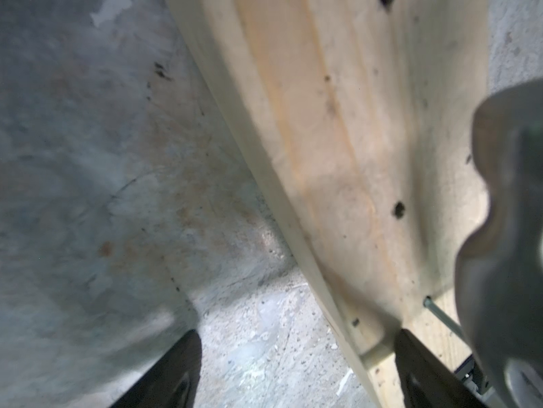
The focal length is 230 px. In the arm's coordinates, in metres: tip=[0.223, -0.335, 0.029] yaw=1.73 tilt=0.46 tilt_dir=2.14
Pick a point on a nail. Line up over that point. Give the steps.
Nail: pixel (439, 315)
Going straight down, the gripper lands at: (278, 303)
Gap right in the image ≈ 0.057 m
Gap up in the image ≈ 0.007 m (measured in the arm's xy plane; from this camera angle, the point appears below the landing spot)
Image right, in the arm's axes = (cos(yaw), sin(yaw)) = (cos(1.73), sin(1.73)) = (-0.159, 0.987)
Image up, in the arm's axes = (-sin(yaw), cos(yaw)) = (-0.987, -0.159)
Move = gap right × image right + gap up × image up = 0.057 × (-0.159, 0.987) + 0.007 × (-0.987, -0.159) = (-0.016, 0.055) m
New position = tip + move = (0.223, -0.335) + (-0.016, 0.055) = (0.207, -0.280) m
Distance to move = √((-0.016)² + 0.055²) = 0.057 m
Lined up before the move (within 0.02 m)? 0.057 ≥ 0.02, so no
